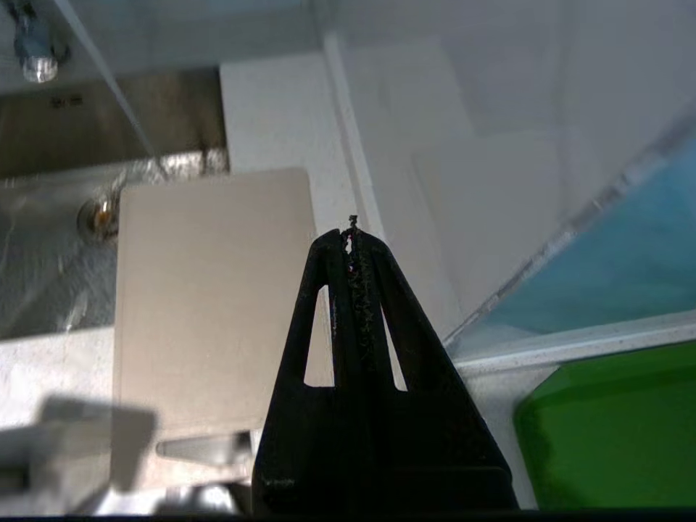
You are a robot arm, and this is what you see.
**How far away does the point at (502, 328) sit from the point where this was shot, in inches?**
The point at (502, 328) sits about 16.5 inches away.

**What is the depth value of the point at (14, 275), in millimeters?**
It's about 794 millimeters away.

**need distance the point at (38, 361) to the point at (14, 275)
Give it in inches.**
Roughly 15.0 inches.

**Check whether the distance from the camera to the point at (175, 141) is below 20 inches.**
no

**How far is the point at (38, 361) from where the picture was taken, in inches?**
I'd estimate 20.3 inches.

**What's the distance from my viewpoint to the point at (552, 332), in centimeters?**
49.1 centimeters, roughly.

